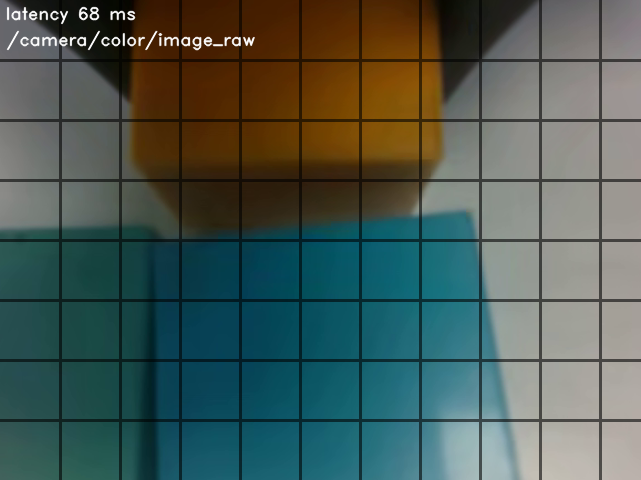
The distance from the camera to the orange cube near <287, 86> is 95 mm.
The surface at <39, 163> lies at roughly 133 mm from the camera.
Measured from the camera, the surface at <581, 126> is 124 mm away.
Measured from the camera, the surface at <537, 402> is 111 mm away.
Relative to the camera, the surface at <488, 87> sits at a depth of 128 mm.
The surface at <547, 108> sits 125 mm from the camera.
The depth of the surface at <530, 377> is 112 mm.
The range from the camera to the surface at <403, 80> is 95 mm.
